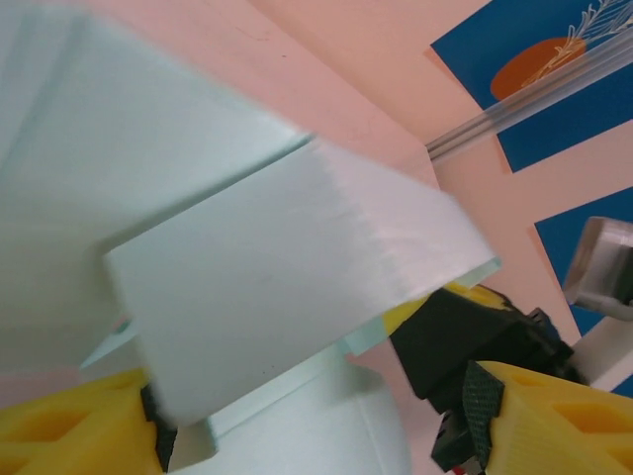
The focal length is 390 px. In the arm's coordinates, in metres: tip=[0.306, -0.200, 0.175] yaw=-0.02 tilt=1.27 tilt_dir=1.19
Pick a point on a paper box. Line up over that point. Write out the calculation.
Paper box: at (277, 287)
Where the gripper would land: (61, 453)
Offset right in the image ≈ -0.028 m (as if seen from straight overhead; perspective puts the point's pixel right of the landing spot)
Offset up in the image ≈ 0.009 m
Image right, in the arm's axes = (cos(yaw), sin(yaw)) = (cos(-0.02), sin(-0.02)) = (1.000, -0.020)
Image up, in the arm's axes = (-sin(yaw), cos(yaw)) = (0.020, 1.000)
Move = offset right * image right + offset up * image up = -0.028 * (1.000, -0.020) + 0.009 * (0.020, 1.000) = (-0.028, 0.010) m
Goal = tip + move = (0.306, -0.200) + (-0.028, 0.010) = (0.278, -0.190) m
Length of the move = sqrt((-0.028)^2 + 0.010^2) = 0.030 m
Lined up already (within 0.02 m)? 0.030 >= 0.02, so no
